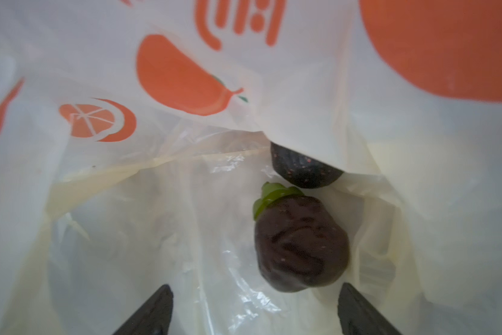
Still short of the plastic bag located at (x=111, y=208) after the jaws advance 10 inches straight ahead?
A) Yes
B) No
B
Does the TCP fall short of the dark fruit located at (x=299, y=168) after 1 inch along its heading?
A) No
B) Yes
B
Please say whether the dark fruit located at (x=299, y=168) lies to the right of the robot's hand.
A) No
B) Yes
B
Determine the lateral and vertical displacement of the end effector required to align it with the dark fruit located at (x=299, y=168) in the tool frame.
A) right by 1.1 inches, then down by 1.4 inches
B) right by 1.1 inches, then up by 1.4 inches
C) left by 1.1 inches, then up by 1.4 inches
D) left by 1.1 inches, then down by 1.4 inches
B
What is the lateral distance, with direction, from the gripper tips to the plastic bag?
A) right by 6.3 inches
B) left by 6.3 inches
B
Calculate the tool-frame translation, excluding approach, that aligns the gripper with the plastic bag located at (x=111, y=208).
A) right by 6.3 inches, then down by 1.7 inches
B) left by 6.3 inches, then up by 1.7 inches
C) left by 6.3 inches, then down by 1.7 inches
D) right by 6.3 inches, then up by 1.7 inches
C
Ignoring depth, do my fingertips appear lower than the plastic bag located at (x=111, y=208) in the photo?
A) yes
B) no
A
